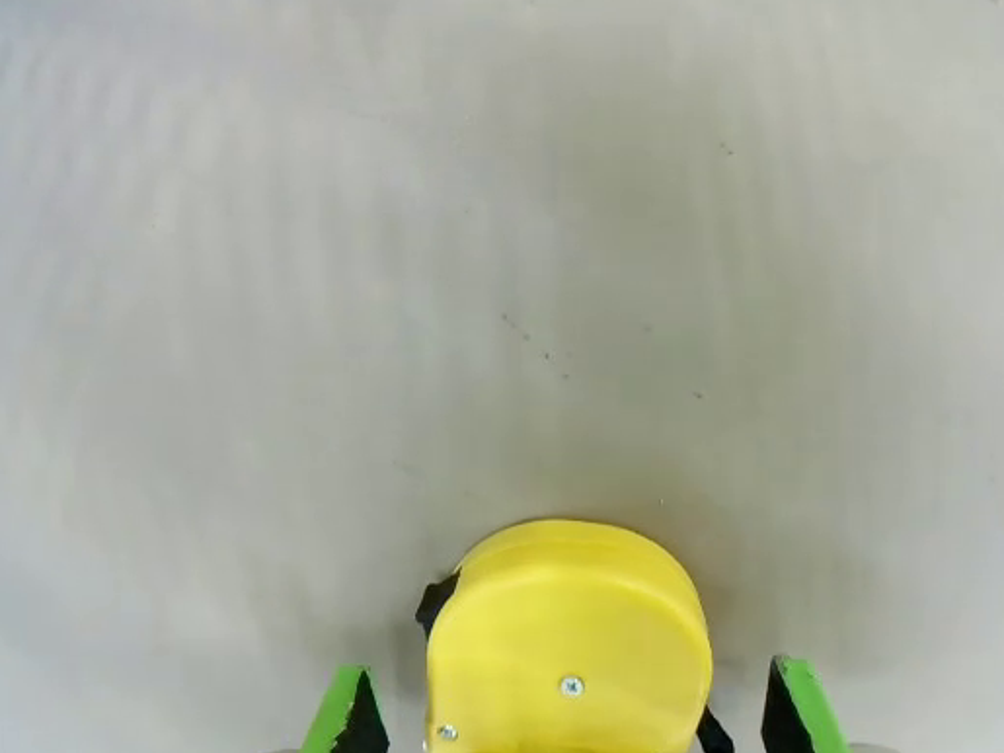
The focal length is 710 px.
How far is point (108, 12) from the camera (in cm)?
10.0
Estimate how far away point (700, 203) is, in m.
0.118
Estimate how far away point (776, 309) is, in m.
0.125
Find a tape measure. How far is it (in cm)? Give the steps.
Pixel: (572, 652)
Opposite edges: (426, 674), (711, 653)
Size in pixels = sqrt((711 - 426)^2 + (674 - 653)^2) = 286 px
Physical size ≈ 5.6 cm
Depth = focal length * physical size / size in pixels = 710 * 5.6 / 286 = 13.9 cm
